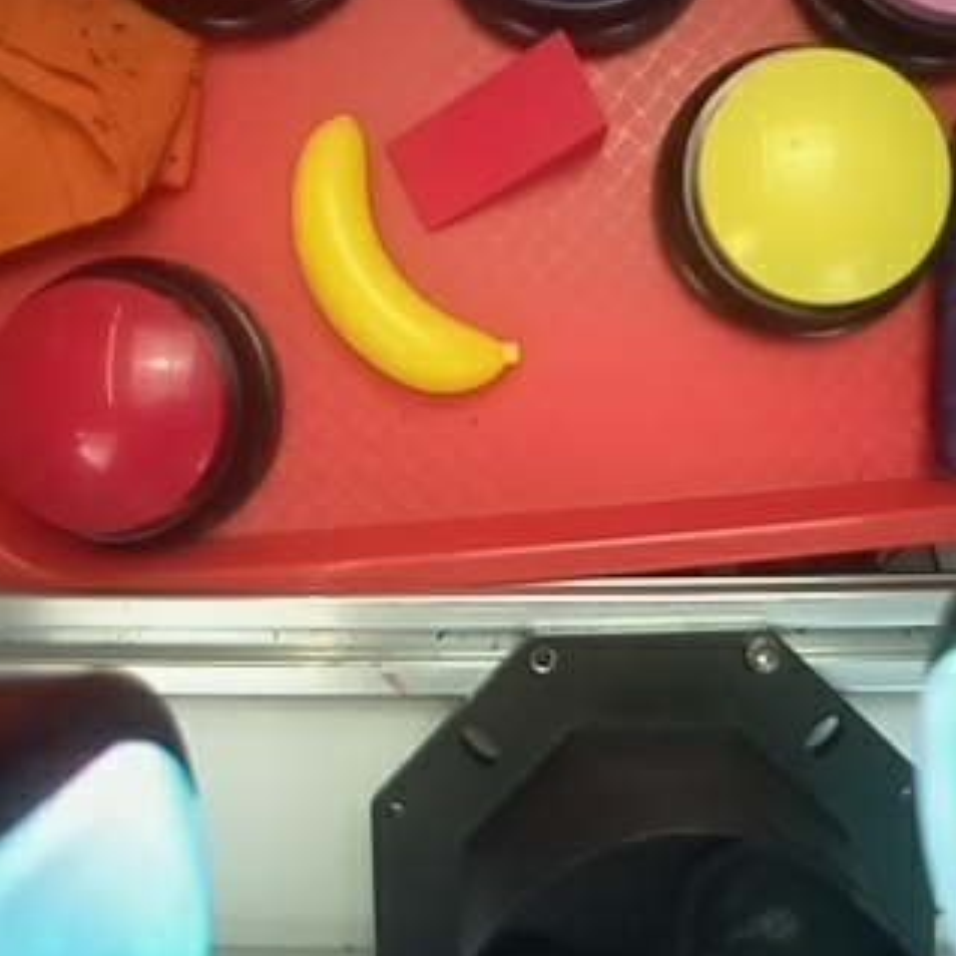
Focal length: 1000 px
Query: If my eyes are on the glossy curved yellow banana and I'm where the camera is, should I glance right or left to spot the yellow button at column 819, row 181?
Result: right
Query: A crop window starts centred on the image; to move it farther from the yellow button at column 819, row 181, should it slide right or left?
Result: left
